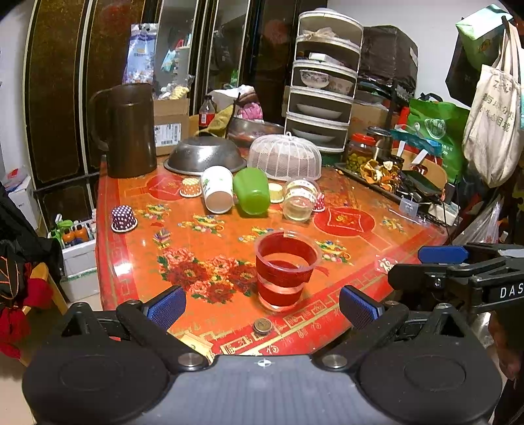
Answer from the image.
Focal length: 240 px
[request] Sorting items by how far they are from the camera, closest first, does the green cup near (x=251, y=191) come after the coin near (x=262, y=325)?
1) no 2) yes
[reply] 2
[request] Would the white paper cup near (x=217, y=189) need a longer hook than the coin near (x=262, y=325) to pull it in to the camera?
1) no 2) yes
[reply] 2
